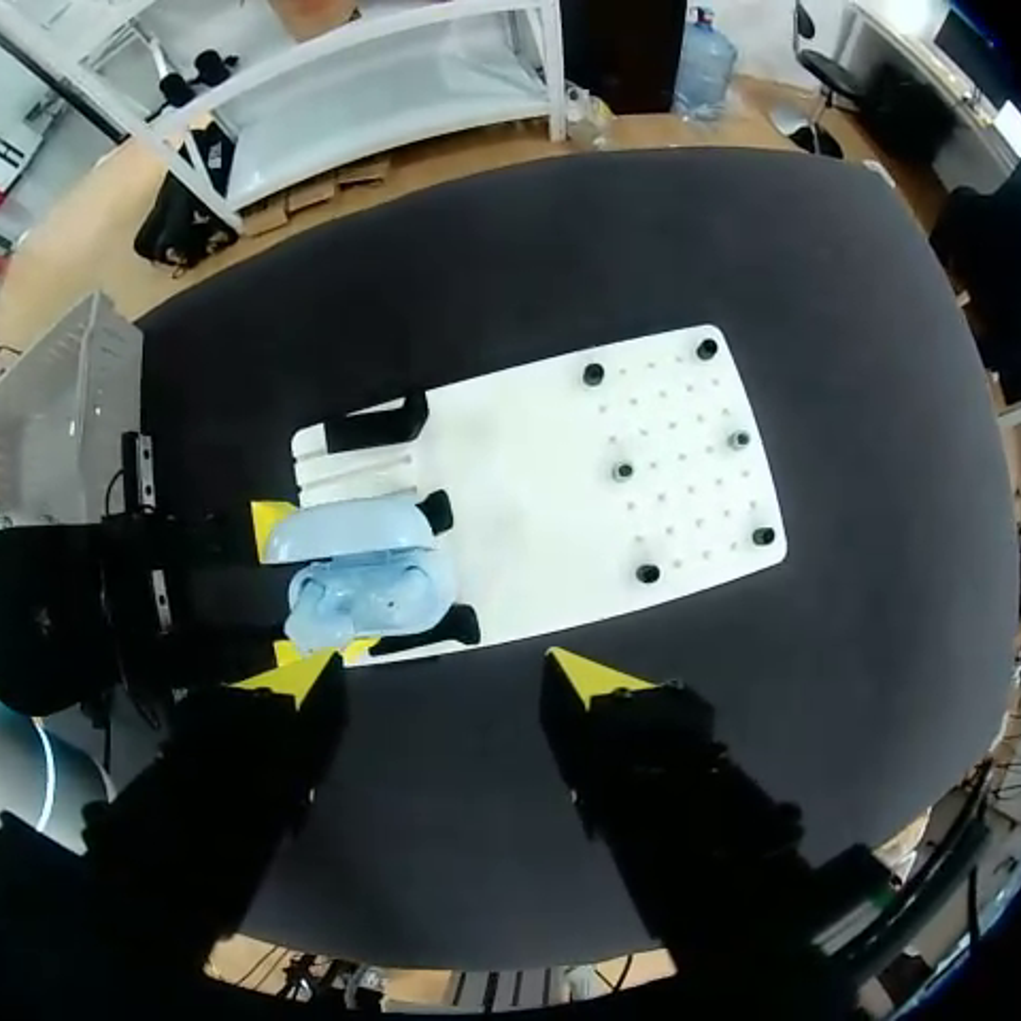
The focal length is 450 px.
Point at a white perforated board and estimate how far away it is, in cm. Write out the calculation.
Pixel: (551, 541)
Endpoints: (505, 370), (573, 627)
Span in the image = √((573 - 505)² + (627 - 370)²) = 266 px
True span ≈ 15.9 cm
Depth = focal length × true span / span in the image = 450 × 15.9 / 266 = 26.9 cm
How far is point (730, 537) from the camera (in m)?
0.235
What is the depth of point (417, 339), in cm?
28.7
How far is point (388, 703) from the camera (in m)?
0.263
